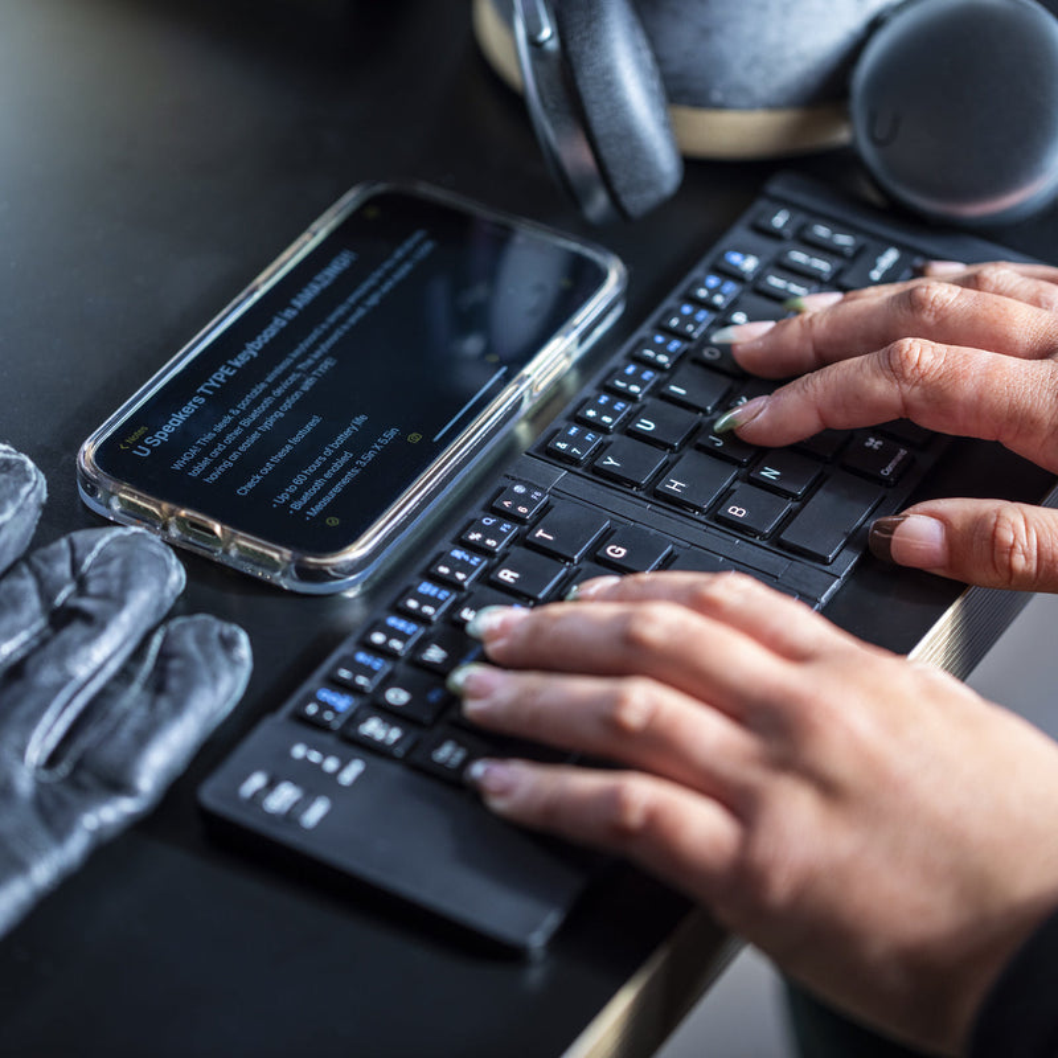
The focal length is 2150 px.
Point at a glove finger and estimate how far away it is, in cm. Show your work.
Pixel: (158, 714)
Endpoints: (83, 791), (234, 624)
Size in pixels = sqrt((234 - 83)^2 + (791 - 624)^2) = 225 px
Physical size ≈ 5.0 cm
Depth = focal length * physical size / size in pixels = 2150 * 5.0 / 225 = 47.8 cm
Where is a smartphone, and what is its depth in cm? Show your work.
Pixel: (352, 386)
Endpoints: (118, 521), (578, 240)
Size in pixels = sqrt((578 - 118)^2 + (521 - 240)^2) = 539 px
Physical size ≈ 14.0 cm
Depth = focal length * physical size / size in pixels = 2150 * 14.0 / 539 = 55.8 cm
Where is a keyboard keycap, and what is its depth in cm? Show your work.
Pixel: (831, 517)
Endpoints: (792, 550), (868, 482)
Size in pixels = sqrt((868 - 792)^2 + (550 - 482)^2) = 102 px
Physical size ≈ 2.5 cm
Depth = focal length * physical size / size in pixels = 2150 * 2.5 / 102 = 52.7 cm
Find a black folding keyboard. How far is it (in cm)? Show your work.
Pixel: (557, 538)
Endpoints: (319, 856), (901, 228)
Size in pixels = sqrt((901 - 319)^2 + (856 - 228)^2) = 856 px
Physical size ≈ 20.8 cm
Depth = focal length * physical size / size in pixels = 2150 * 20.8 / 856 = 52.2 cm
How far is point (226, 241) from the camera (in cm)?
61.2
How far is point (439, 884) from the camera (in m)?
0.454
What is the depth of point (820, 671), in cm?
47.2
